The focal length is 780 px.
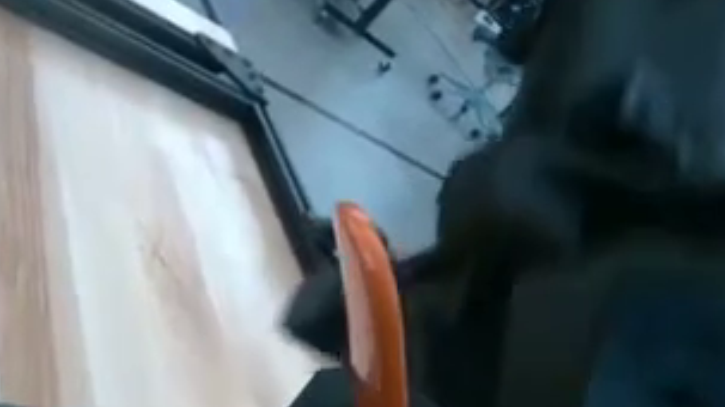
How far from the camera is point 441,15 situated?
5.698 metres

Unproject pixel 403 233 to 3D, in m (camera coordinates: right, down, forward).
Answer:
(0.157, 0.126, 3.199)

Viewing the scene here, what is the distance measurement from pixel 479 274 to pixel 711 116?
0.043 metres

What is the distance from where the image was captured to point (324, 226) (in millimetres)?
544

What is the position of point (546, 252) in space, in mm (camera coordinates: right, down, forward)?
(30, 8, 134)

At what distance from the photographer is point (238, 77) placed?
2.118ft

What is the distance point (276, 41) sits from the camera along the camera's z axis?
3.871 meters

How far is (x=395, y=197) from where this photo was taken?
11.412 feet

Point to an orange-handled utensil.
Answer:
(369, 324)

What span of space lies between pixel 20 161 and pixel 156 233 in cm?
8.5

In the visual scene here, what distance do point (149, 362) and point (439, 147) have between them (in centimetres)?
430.1

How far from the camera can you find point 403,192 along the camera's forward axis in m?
3.558

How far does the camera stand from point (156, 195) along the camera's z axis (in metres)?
0.472

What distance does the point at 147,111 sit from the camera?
541 millimetres

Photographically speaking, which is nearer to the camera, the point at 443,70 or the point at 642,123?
the point at 642,123

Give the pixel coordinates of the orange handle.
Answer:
(372,398)

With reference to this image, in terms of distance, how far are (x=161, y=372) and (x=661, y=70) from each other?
0.947 feet

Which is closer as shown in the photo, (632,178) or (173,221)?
(632,178)

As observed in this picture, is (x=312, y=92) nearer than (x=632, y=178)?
No
